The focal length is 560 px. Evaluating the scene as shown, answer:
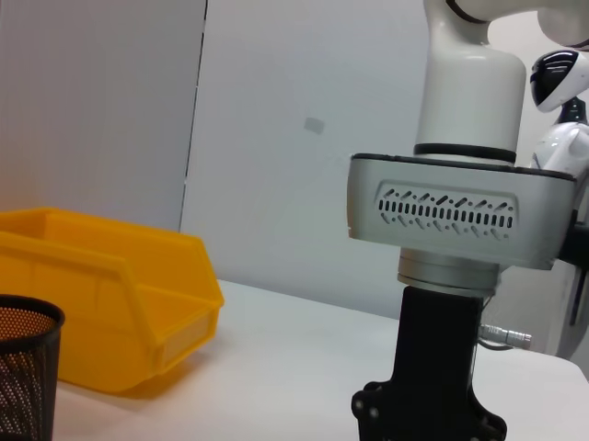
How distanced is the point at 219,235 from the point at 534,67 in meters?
1.606

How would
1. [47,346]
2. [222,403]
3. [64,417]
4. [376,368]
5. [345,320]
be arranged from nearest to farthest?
[47,346] < [64,417] < [222,403] < [376,368] < [345,320]

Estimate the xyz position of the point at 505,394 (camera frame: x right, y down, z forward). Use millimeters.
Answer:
(229, 181, 598)

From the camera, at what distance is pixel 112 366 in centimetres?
45.5

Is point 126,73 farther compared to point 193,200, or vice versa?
point 193,200

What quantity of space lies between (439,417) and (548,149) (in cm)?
185.4

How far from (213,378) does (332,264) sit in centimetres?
37.3

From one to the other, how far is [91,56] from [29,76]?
0.329 ft

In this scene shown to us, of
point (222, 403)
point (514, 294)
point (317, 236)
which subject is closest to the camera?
point (222, 403)

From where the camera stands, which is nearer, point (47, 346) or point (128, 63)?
point (47, 346)

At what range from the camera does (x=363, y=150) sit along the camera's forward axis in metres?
0.842

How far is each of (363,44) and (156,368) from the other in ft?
1.898

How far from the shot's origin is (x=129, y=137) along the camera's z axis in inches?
29.12

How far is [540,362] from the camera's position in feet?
2.360

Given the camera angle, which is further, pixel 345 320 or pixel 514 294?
pixel 514 294

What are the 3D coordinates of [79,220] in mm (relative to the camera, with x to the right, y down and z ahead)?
(-219, -3, 590)

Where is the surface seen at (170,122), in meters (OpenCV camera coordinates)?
(-0.176, -0.151, 0.839)

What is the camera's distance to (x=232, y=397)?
0.498m

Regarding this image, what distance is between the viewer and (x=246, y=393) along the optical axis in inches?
20.00

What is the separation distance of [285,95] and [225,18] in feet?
0.500

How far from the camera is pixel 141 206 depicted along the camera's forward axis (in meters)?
0.799

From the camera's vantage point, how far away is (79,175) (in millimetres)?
654

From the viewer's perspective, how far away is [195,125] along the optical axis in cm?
90.3
